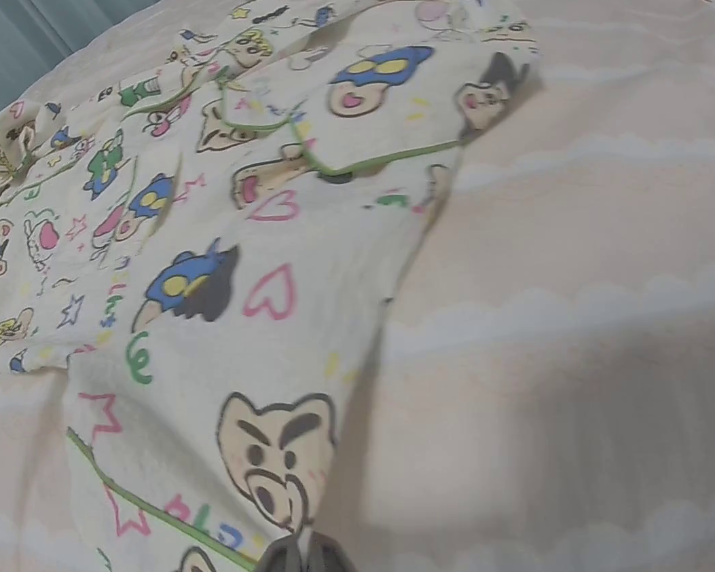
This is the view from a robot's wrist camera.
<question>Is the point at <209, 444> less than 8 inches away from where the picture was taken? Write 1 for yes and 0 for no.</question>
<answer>1</answer>
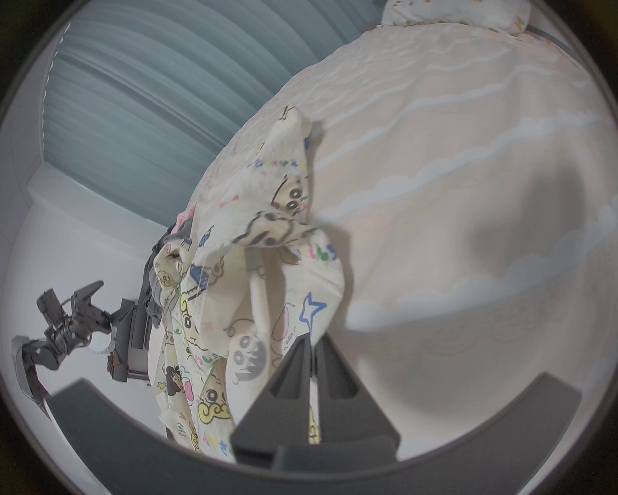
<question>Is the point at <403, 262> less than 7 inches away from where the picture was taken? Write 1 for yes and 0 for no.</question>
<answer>1</answer>
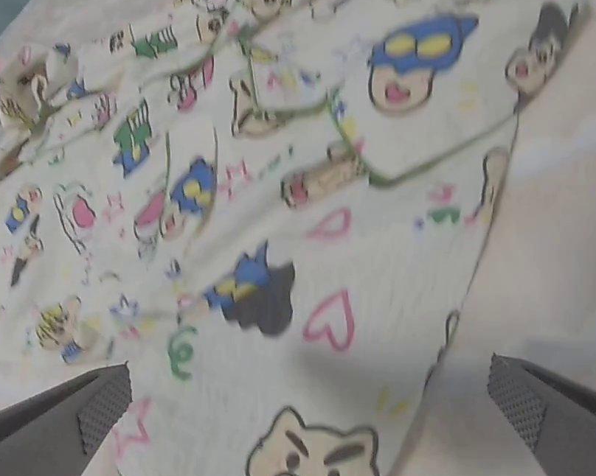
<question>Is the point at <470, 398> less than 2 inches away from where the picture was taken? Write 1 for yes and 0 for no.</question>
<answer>0</answer>
